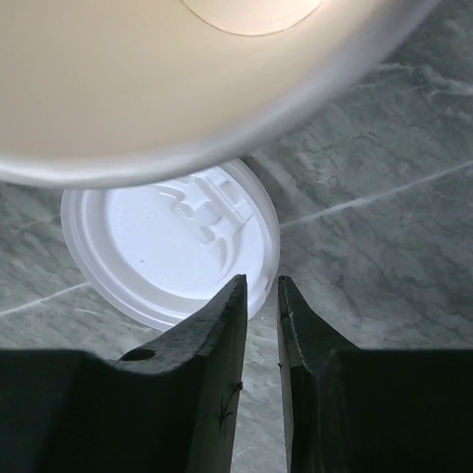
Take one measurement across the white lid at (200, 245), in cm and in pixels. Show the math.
Real span: about 9.4 cm
Endpoints: (79, 267), (277, 232)
Apparent span = sqrt((277 - 79)^2 + (267 - 232)^2) = 201 px
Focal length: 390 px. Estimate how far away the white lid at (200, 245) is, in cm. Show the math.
Depth = focal length * real span / apparent span = 390 * 9.4 / 201 = 18.2 cm
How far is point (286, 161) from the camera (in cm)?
16.5
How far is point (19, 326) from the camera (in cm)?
23.5
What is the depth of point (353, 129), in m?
0.155
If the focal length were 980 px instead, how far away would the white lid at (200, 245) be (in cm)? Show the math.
Depth = focal length * real span / apparent span = 980 * 9.4 / 201 = 45.8 cm
